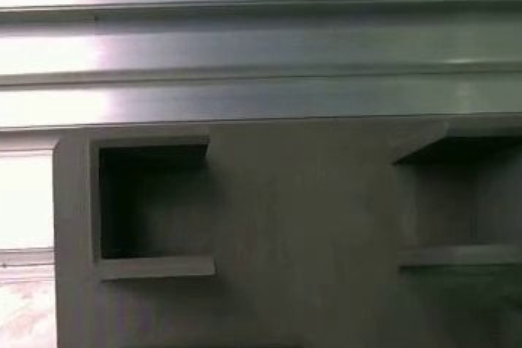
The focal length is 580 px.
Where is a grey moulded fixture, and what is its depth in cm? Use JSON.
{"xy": [486, 185], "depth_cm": 17.7}
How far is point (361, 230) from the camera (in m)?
0.184
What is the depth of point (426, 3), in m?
0.194
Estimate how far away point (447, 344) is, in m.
0.183
